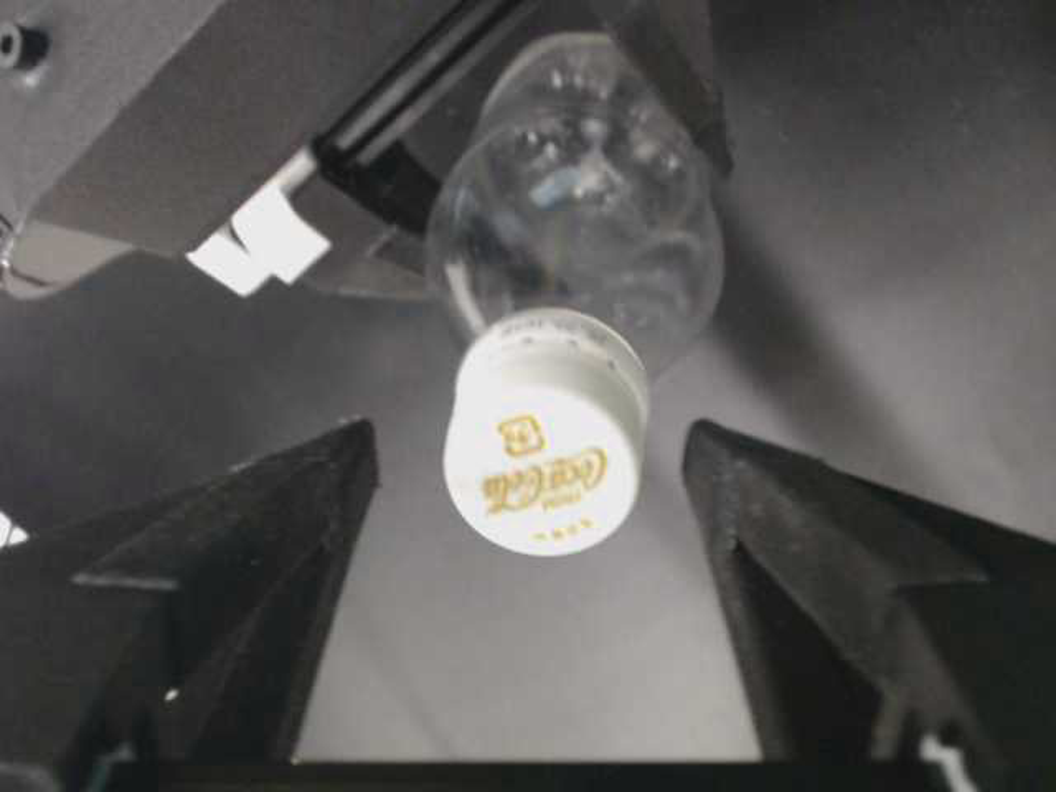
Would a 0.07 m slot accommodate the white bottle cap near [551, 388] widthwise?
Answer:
Yes.
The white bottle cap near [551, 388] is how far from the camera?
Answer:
Around 6.4 in.
